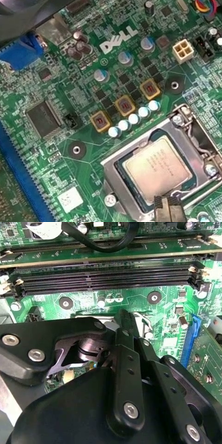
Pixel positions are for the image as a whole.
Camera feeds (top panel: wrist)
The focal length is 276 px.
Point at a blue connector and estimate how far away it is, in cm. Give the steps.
Location: (19, 51)
Edge pixels: (8, 62), (39, 40)
Span in pixels = sqrt((39 - 8)^2 + (62 - 40)^2) = 38 px
Actual span ≈ 2.5 cm
Depth = focal length * actual span / span in pixels = 276 * 2.5 / 38 = 18.2 cm
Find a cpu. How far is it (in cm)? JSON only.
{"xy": [154, 167], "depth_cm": 16.8}
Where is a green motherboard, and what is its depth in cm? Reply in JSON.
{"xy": [218, 90], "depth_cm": 17.6}
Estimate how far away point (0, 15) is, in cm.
12.4
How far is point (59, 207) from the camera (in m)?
0.174
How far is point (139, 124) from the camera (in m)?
0.174
